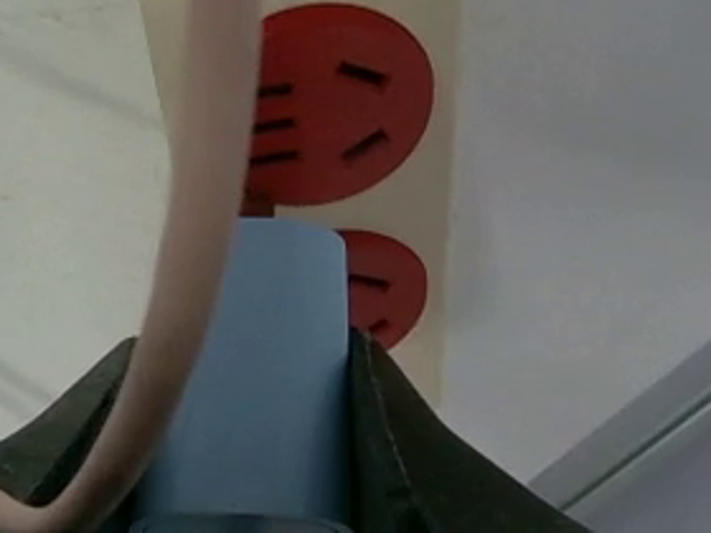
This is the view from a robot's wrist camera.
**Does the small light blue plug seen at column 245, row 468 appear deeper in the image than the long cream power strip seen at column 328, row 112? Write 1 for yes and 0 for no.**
0

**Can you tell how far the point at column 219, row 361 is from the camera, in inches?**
approximately 4.7 in

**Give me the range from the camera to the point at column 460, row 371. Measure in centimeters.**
approximately 26.1 cm

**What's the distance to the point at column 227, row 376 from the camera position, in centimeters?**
approximately 11.9 cm

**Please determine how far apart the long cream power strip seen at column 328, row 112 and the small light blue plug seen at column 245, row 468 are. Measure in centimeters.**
approximately 5.8 cm

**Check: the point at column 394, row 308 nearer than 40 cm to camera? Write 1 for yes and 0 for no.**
1

